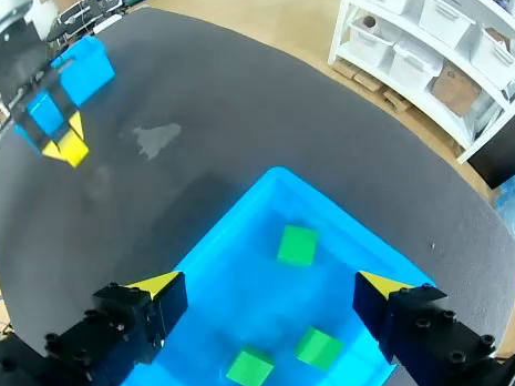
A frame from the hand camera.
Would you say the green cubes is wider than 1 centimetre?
Yes
